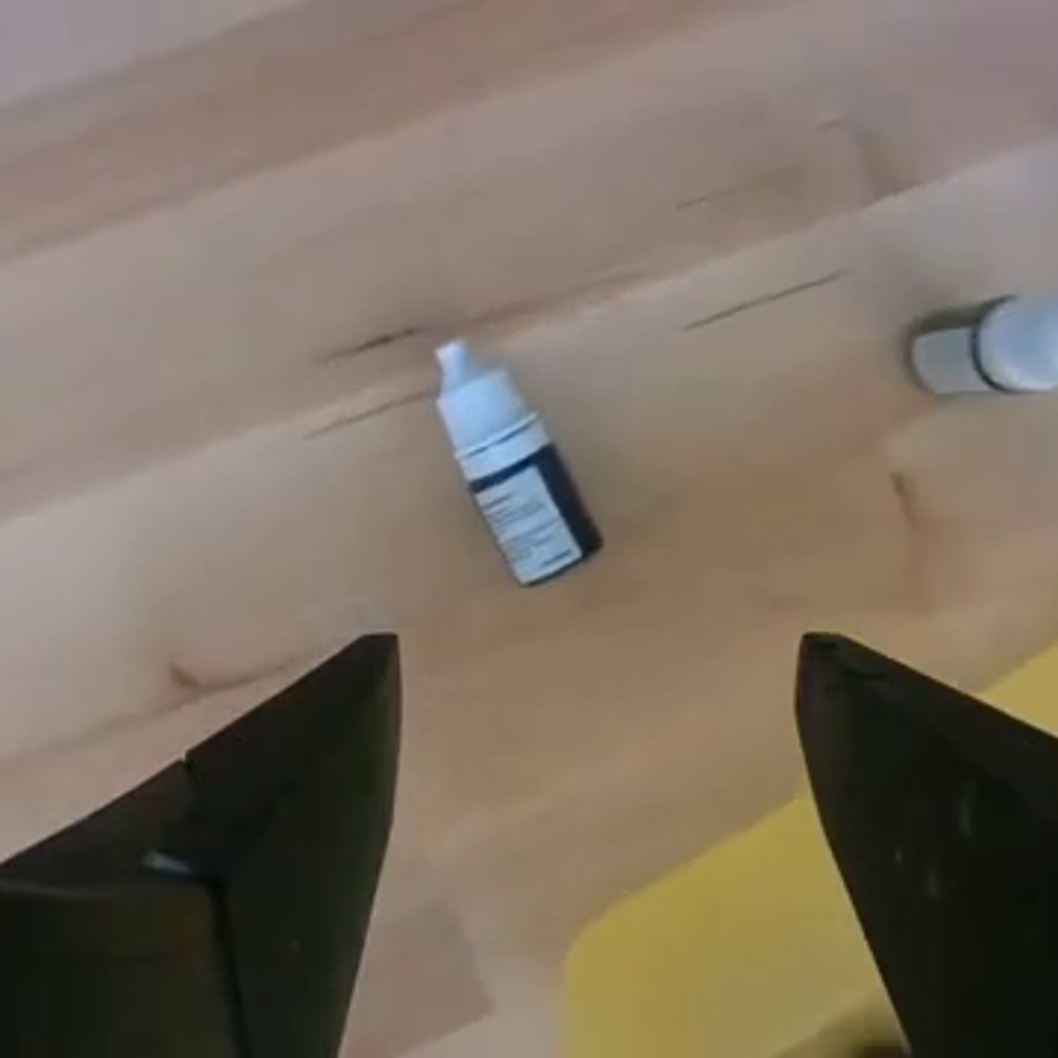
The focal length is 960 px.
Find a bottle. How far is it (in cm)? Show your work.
Location: (512, 465)
Endpoints: (449, 341), (562, 567)
Size in pixels = √((562 − 449)² + (567 − 341)²) = 253 px
Real size ≈ 4.8 cm
Depth = focal length × real size ÷ size in pixels = 960 × 4.8 ÷ 253 = 18.2 cm
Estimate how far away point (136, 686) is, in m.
0.186
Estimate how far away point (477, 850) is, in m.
0.200
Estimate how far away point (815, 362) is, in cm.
20.2
